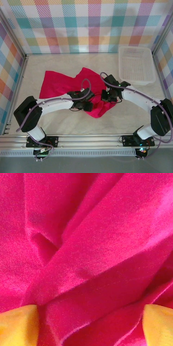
**how far to the inside-out t-shirt seen at x=97, y=226 from gripper tips in each direction
Round it.**
Approximately 0 cm right, 4 cm up and 1 cm forward.

